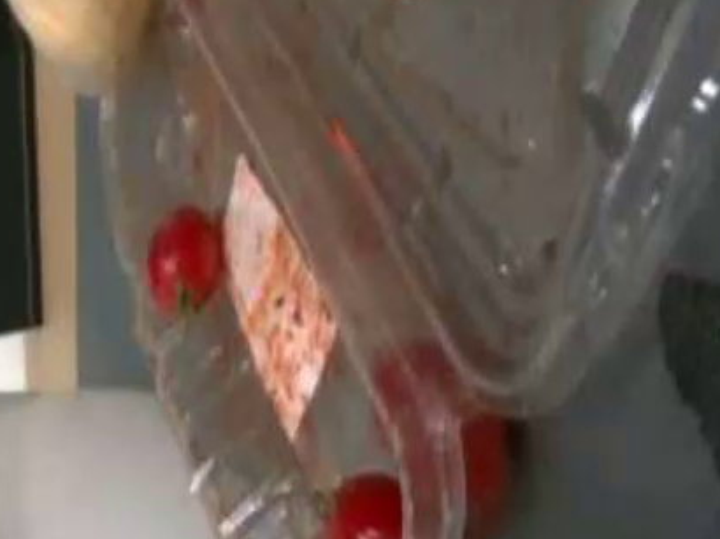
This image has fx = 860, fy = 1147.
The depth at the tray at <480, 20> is sixteen centimetres.
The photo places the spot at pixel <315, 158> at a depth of nineteen centimetres.
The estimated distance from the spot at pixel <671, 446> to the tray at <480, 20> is seven centimetres.
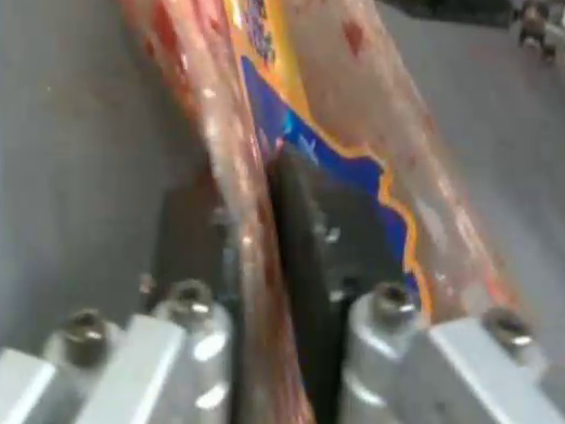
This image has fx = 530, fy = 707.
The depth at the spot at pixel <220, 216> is twelve centimetres.
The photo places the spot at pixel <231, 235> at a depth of eleven centimetres.
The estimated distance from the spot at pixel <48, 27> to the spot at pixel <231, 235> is eight centimetres.
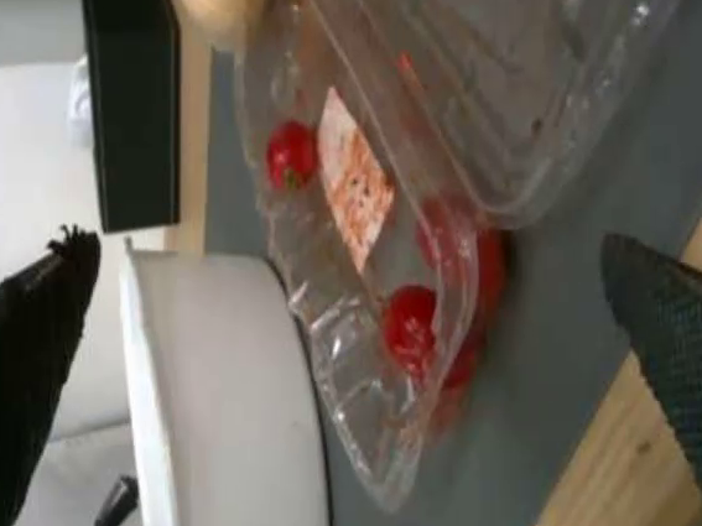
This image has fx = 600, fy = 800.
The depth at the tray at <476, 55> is nineteen centimetres.
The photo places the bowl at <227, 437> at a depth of thirty centimetres.
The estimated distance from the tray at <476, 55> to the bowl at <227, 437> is nineteen centimetres.
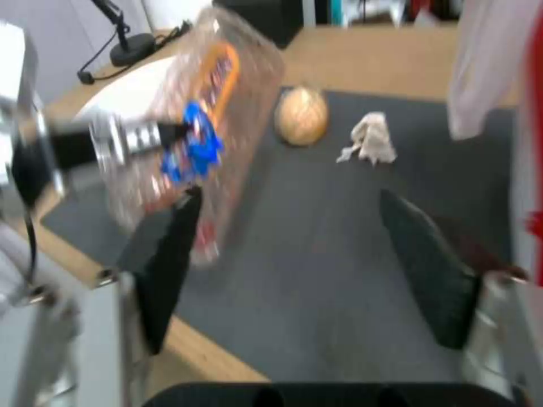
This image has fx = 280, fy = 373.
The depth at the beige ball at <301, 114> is forty-one centimetres.
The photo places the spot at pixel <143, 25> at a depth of one hundred centimetres.
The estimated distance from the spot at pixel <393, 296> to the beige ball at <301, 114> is twenty-three centimetres.
